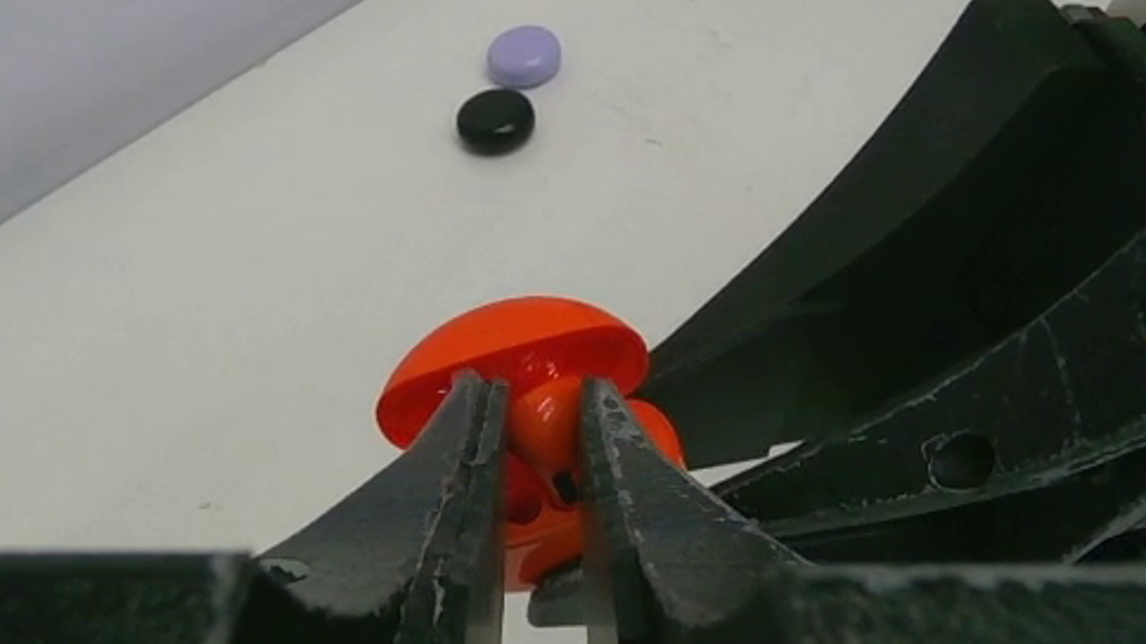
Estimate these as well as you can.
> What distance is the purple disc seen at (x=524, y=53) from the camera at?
606mm
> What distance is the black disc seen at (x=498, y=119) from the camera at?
570mm
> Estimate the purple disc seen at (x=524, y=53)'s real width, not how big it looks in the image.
47mm
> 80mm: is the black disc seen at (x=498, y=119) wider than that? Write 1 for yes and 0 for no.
0
